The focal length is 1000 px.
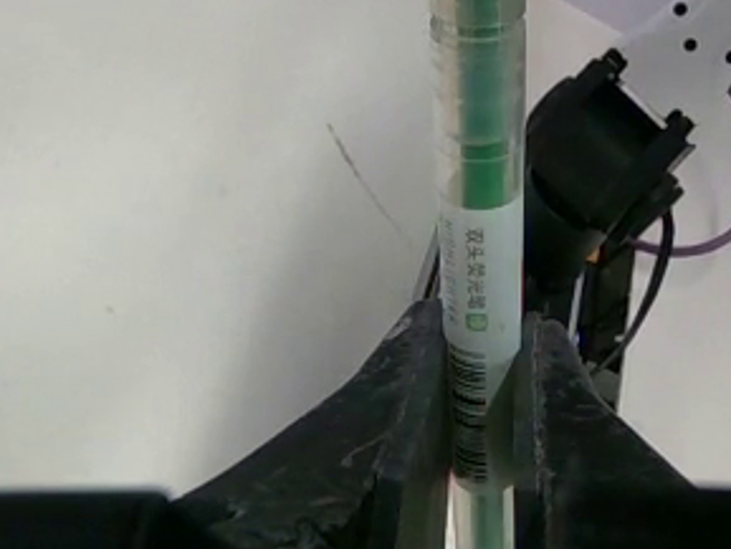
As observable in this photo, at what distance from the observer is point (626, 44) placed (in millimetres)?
492

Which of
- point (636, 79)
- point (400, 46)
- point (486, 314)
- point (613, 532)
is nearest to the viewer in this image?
point (613, 532)

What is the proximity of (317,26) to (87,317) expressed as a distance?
280mm

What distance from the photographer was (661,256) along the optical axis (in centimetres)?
60.1

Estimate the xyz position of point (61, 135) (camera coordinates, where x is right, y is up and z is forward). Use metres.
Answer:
(-0.155, 0.073, 0.541)

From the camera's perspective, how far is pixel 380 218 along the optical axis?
0.594m

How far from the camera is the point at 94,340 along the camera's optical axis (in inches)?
18.93

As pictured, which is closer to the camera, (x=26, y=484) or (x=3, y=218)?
(x=26, y=484)

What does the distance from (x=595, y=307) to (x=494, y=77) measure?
52.5cm

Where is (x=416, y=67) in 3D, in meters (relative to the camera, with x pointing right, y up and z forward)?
(0.036, 0.145, 0.690)

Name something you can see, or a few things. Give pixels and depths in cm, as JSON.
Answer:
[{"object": "thin pen", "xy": [479, 115], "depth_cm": 10.1}]

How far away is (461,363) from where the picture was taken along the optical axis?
0.403 ft

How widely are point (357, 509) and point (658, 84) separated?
0.453 meters

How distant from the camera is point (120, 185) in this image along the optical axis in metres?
0.537

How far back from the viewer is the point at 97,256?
1.662ft

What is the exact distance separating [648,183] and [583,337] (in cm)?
12.3

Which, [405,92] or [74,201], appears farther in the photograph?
[405,92]

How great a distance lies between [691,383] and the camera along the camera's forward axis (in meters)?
0.615
